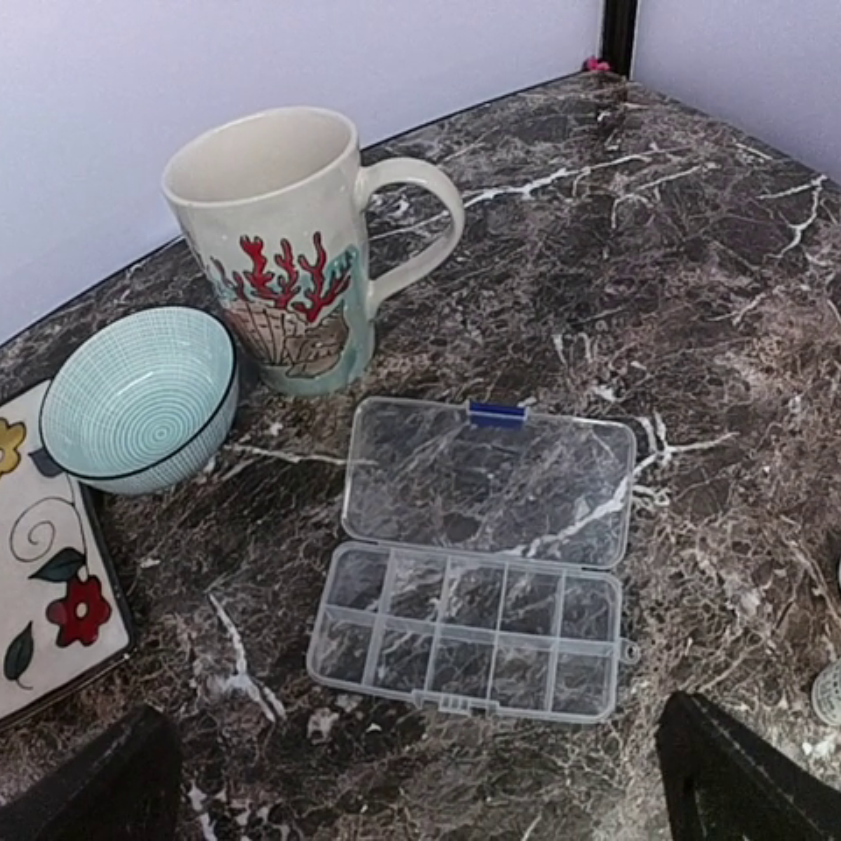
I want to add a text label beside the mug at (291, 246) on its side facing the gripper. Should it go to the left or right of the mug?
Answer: Right.
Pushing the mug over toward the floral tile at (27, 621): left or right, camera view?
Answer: Left.
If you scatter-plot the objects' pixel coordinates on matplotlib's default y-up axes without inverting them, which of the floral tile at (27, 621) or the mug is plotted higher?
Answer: The floral tile.
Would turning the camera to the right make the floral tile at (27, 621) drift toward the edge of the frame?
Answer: Yes.
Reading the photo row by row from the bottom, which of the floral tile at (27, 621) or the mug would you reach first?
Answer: The floral tile.
